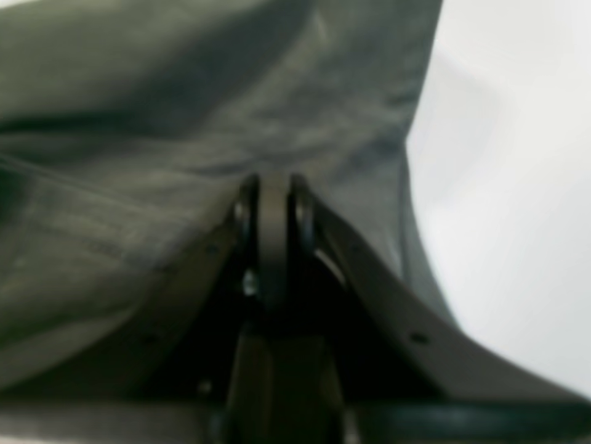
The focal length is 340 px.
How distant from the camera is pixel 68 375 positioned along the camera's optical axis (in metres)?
0.05

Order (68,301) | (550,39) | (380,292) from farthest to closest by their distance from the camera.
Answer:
(550,39) > (68,301) > (380,292)

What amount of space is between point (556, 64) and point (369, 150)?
10.9 cm

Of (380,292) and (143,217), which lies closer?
(380,292)

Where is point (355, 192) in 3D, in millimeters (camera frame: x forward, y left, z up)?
(134, -23, 11)

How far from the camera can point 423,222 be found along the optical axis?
141 mm

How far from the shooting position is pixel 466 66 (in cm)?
15.9

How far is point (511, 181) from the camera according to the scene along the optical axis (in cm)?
15.2

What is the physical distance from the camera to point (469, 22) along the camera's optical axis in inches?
6.45

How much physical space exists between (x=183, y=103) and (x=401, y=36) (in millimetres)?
100

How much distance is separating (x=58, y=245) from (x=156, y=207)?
4.0 centimetres

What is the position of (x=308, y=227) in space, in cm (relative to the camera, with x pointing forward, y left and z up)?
(9.2, -0.3, -0.1)

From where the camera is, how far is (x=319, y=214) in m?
0.10

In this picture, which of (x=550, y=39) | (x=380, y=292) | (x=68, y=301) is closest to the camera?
(x=380, y=292)

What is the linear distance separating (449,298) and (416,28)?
120 mm

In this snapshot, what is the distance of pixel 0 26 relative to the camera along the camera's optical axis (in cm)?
13.5

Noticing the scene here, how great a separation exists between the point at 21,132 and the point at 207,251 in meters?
0.11

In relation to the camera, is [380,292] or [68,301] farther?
[68,301]

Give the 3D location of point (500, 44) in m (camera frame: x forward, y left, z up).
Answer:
(0.164, -0.097, 0.084)

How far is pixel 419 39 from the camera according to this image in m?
0.15

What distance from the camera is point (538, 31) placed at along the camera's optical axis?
0.17 meters

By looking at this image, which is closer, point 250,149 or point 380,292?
point 380,292

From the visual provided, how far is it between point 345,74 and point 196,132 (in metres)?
0.07
